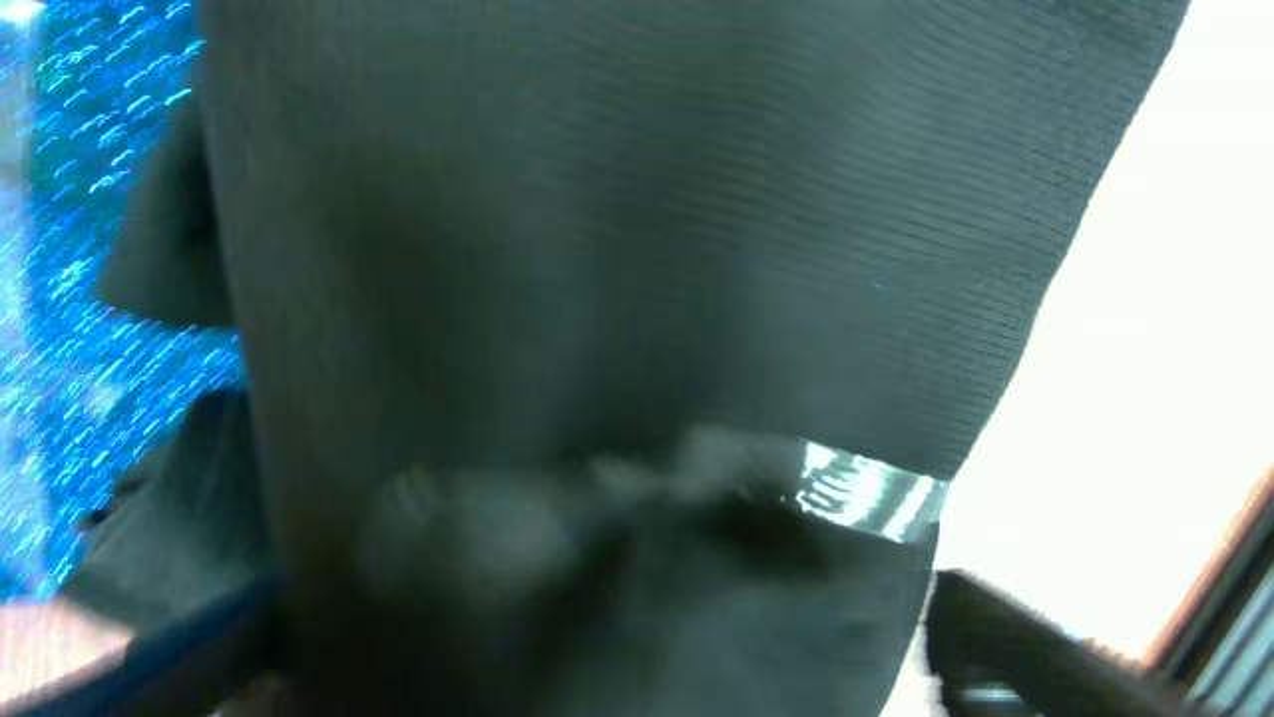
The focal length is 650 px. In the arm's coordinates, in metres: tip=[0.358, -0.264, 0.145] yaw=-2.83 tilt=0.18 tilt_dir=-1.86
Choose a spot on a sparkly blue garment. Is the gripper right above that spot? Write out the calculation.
Sparkly blue garment: pixel (76, 409)
Going straight down, the gripper lands at: (594, 326)
Error right in the picture: about -0.138 m
Error up in the picture: about -0.004 m
Picture right, in the arm's axes = (cos(yaw), sin(yaw)) = (cos(-2.83), sin(-2.83)) = (-0.952, -0.307)
Picture up, in the arm's axes = (-sin(yaw), cos(yaw)) = (0.307, -0.952)
Move = error right * picture right + error up * picture up = -0.138 * (-0.952, -0.307) + (-0.004) * (0.307, -0.952) = (0.130, 0.046) m
Target = tip + move = (0.358, -0.264) + (0.130, 0.046) = (0.488, -0.218) m
Distance to move = sqrt(0.130^2 + 0.046^2) = 0.138 m
Lined up (within 0.02 m)? 0.138 >= 0.02, so no
